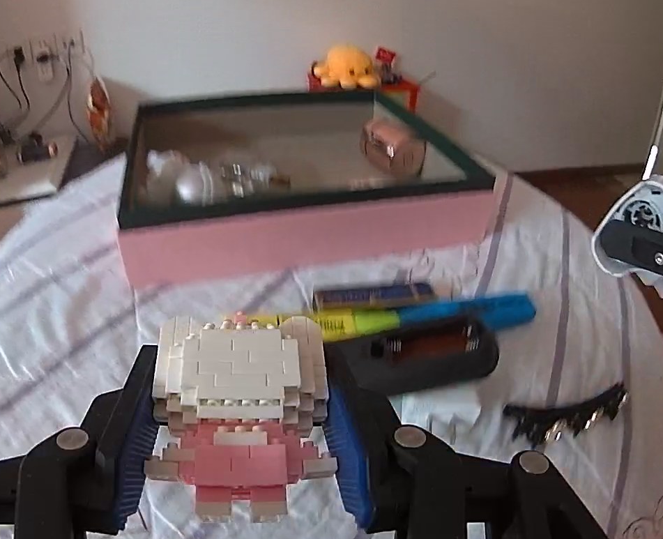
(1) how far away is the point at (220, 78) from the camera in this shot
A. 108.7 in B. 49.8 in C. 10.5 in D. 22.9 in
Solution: B
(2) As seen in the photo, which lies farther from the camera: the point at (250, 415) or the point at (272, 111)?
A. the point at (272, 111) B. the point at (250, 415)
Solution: A
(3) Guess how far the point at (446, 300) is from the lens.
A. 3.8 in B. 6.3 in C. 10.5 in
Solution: C
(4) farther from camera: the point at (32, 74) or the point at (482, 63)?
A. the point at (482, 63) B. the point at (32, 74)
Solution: A
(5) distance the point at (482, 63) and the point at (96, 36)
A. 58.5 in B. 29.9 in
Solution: A
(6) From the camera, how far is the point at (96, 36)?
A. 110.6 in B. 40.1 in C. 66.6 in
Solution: B
